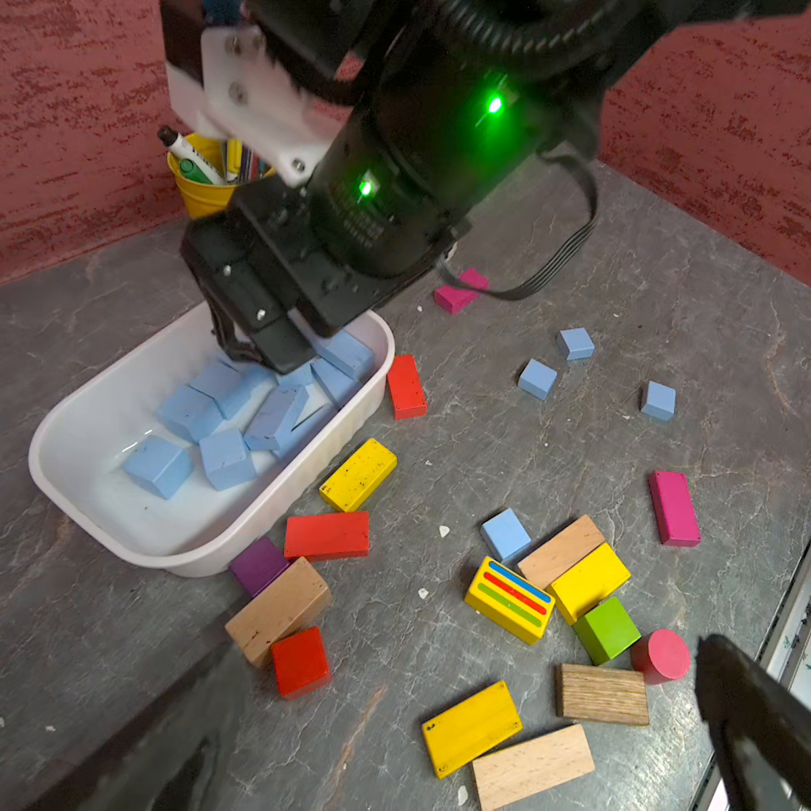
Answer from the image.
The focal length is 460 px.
Query: Suppose the blue cube near <157, 465> slid a tiny bit left within the picture. Would its on-screen distance from the wooden block near <478, 722> grow?
Result: Yes
Query: If the wooden block near <478, 722> were nudged slightly to the right in the image, would the gap between it and the blue cube near <157, 465> in the photo shrink?
Result: No
Query: Turn the image upside down: which of the wooden block near <478, 722> or the blue cube near <157, 465> would now appear higher?
Result: The wooden block
